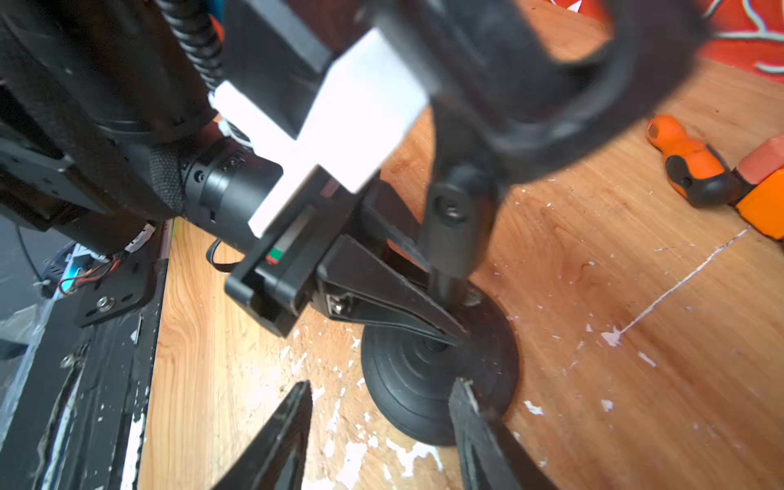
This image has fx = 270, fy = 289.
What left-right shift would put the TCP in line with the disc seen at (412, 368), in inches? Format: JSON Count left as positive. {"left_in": -0.7}
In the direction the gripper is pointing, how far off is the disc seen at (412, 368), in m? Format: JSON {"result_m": 0.072}
